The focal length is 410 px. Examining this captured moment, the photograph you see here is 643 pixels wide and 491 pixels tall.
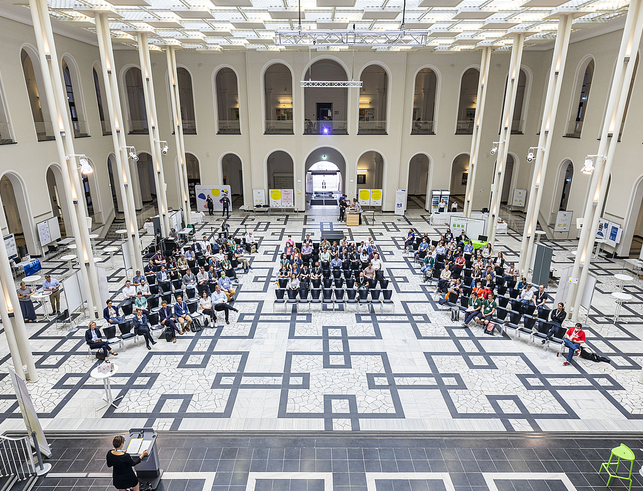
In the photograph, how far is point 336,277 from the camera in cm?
1399

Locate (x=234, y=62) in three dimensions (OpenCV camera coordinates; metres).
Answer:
(-4.99, -10.47, 23.39)

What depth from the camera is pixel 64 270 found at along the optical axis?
16.0m

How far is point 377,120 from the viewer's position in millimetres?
27115

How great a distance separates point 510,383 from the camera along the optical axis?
9.32 m

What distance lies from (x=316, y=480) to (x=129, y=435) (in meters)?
3.35

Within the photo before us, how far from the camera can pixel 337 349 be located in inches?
417

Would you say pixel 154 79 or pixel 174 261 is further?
pixel 154 79

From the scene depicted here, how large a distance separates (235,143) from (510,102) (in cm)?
1524

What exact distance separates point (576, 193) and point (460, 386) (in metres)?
16.0

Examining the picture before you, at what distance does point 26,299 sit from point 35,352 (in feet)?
7.28

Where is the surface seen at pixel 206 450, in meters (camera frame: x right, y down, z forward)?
(-2.11, 3.75, 7.40)

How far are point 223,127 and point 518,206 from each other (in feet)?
61.7

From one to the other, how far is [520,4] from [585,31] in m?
10.5

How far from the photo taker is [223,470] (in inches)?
274

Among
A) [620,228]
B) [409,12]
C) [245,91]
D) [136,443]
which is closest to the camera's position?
[136,443]

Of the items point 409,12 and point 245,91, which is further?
point 245,91

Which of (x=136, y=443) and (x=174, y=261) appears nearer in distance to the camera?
(x=136, y=443)

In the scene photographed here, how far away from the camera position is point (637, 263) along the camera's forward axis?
15062mm

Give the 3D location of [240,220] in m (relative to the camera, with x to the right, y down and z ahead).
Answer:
(-4.77, -1.49, 24.02)

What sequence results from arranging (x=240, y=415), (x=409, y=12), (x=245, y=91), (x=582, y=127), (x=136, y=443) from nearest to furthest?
(x=136, y=443), (x=240, y=415), (x=409, y=12), (x=582, y=127), (x=245, y=91)

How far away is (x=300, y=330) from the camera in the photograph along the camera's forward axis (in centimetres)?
1151

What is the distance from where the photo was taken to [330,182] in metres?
31.6
